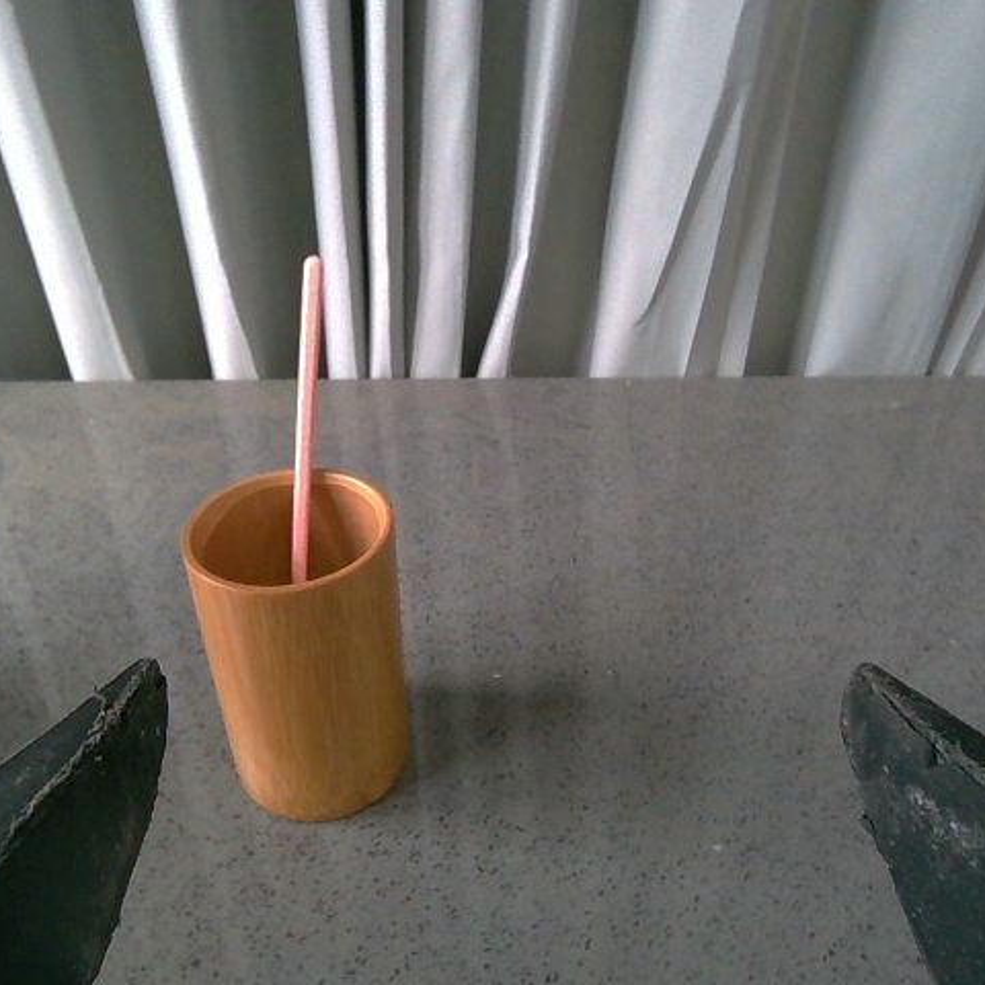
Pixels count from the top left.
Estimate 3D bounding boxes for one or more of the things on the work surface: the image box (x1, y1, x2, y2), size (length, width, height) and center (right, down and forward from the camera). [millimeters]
- orange cup: [181, 470, 410, 821], [80, 77, 130], [-78, 68, 341] mm

